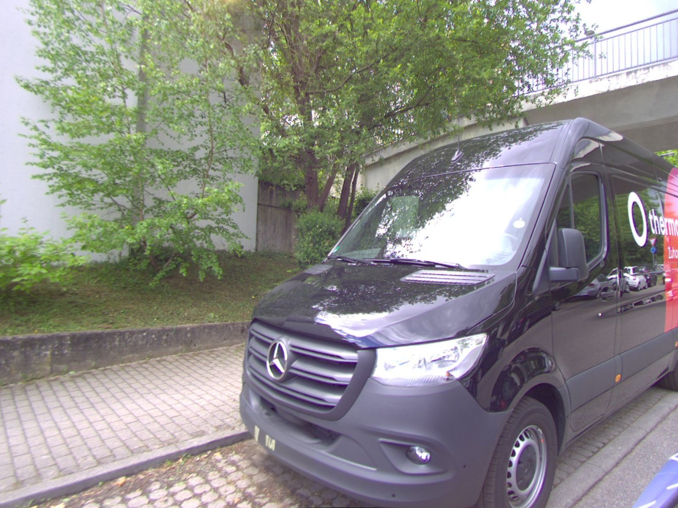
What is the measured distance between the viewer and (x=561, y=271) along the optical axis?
2.38 m

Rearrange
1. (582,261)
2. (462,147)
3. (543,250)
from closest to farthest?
(543,250)
(582,261)
(462,147)

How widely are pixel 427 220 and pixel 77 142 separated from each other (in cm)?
519

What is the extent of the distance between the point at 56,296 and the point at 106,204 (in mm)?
2075

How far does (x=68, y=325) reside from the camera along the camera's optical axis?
5.12 metres

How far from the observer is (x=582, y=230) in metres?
2.51

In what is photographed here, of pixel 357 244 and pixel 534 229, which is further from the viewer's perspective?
pixel 357 244

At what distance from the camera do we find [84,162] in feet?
22.4

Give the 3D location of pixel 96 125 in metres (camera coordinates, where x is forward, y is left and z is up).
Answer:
(5.44, 3.10, 1.58)

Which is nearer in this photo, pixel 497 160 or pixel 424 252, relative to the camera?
pixel 424 252

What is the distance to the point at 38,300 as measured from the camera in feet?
18.3

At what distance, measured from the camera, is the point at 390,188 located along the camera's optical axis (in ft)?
12.7

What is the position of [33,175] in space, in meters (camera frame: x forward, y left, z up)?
(7.06, 5.05, 1.26)

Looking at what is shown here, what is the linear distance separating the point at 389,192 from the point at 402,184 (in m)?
0.14

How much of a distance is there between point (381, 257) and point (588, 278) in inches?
50.7

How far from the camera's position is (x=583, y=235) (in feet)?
8.21

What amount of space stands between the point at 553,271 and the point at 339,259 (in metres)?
1.57

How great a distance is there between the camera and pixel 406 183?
3.66m

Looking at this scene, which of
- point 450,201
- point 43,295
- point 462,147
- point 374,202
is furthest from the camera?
point 43,295

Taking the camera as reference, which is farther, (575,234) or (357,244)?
(357,244)

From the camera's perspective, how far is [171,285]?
23.6 ft

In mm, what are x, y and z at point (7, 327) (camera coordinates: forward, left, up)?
(4732, 3648, -782)

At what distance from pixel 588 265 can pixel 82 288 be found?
649 centimetres
